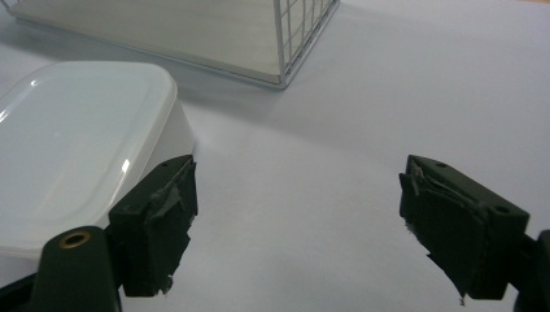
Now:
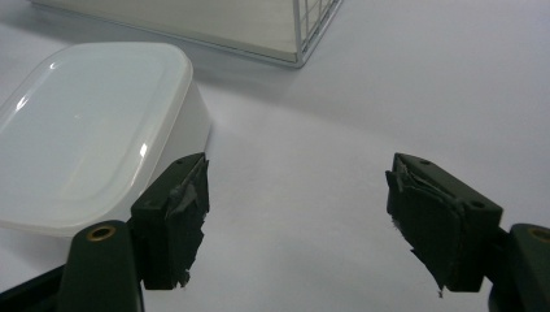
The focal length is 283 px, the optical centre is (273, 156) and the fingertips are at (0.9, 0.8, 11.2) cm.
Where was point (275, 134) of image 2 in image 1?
[258, 153]
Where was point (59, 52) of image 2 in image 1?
[41, 69]
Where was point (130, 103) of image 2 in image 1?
[113, 120]
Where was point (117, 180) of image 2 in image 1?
[97, 197]
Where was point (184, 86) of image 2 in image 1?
[169, 104]
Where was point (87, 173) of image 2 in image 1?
[65, 191]
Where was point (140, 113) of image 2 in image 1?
[123, 130]
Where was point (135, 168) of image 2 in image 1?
[116, 184]
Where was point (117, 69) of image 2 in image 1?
[101, 87]
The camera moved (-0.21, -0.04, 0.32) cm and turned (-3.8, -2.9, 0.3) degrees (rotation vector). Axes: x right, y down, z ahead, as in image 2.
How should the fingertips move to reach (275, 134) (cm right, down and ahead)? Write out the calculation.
In image 1: (258, 153)
Lens distortion: small
With the camera's turn undone = (258, 153) rotated by (3.8, 2.9, -0.3) degrees = (272, 134)
Disparity in x = 272 − 275 = -3 px, too small to triangulate
Depth ≈ 21.0 cm
Right of the camera = (x − centre x) × depth ÷ focal length = (275 − 273) × 21.0 ÷ 283 = 0.1 cm
Down from the camera = (y − centre y) × depth ÷ focal length = (134 − 156) × 21.0 ÷ 283 = -1.6 cm
Offset = (right, down, depth) − fingertips = (0.1, -1.6, 21.0) − (0.9, 0.8, 11.2) = (-0.8, -2.4, 9.8) cm
Between the fingers? no
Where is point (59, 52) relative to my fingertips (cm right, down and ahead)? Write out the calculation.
In image 1: (41, 69)
Lens distortion: small
With the camera's turn undone = (41, 69) rotated by (3.8, 2.9, -0.3) degrees = (59, 53)
Disparity in y = 53 − 52 = 1 px, too small to triangulate
Depth ≈ 19.2 cm
Right of the camera ≈ -14.8 cm
Down from the camera ≈ -7.1 cm
Offset = (right, down, depth) − fingertips = (-14.8, -7.1, 19.2) − (0.9, 0.8, 11.2) = (-15.7, -7.9, 8.0) cm
Between the fingers? no
